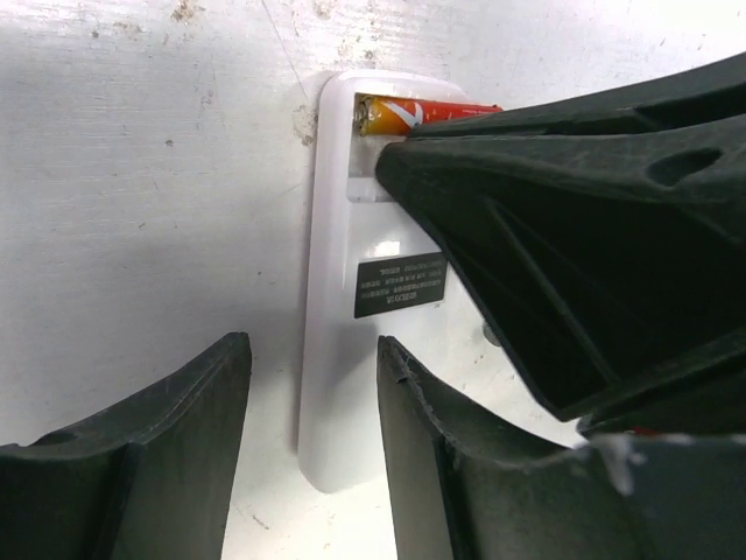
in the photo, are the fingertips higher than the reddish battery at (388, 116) no
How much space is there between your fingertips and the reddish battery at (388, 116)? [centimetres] 6.8 cm
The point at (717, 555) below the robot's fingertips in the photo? yes
